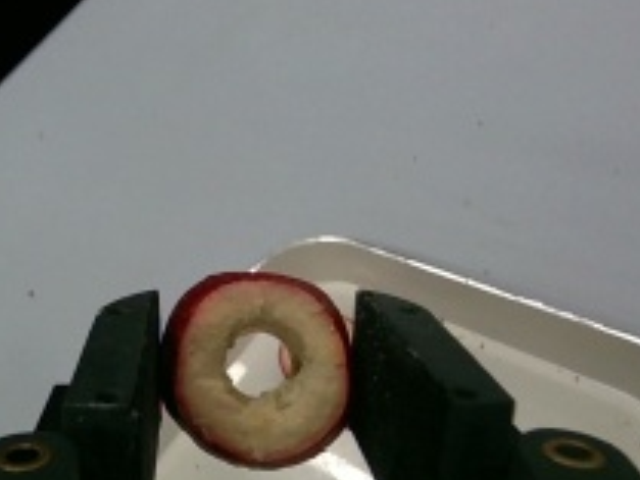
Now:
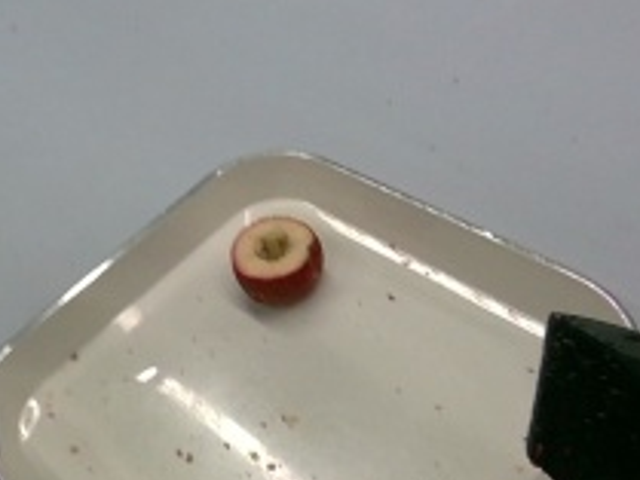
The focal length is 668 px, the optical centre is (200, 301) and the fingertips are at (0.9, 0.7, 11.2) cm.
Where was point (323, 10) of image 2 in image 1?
[331, 69]
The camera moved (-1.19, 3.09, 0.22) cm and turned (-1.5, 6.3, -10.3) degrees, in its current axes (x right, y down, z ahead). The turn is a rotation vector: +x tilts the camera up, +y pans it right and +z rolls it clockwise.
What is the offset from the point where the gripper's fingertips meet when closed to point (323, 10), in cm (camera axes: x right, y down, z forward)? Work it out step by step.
In image 1: (331, 69)
Lens distortion: small
With the camera's turn undone = (331, 69) rotated by (1.5, -6.3, 10.3) degrees = (298, 74)
Disparity in y = 74 - 10 = 64 px
Pixels from centre = 74 - 301 = -227 px
Depth = (focal length * move down - pixels from centre * move ahead) / disparity = (668 * 3.09 - (-227) * 0.22) / 64 = (2064.12 - (-49.94)) / 64 = 2114.06 / 64 = 33.0 cm
Right of the camera = (x - centre x) * depth / focal length = (323 - 200) * 33.0 / 668 = 6.1 cm
Down from the camera = (y - centre y) * depth / focal length = (10 - 301) * 33.0 / 668 = -14.4 cm
From the fingertips = (right, down, depth) - fingertips = (6.1, -14.4, 33.0) - (0.9, 0.7, 11.2) = (5.2, -15.1, 21.8) cm
Would closing now pinch that exact spot? no
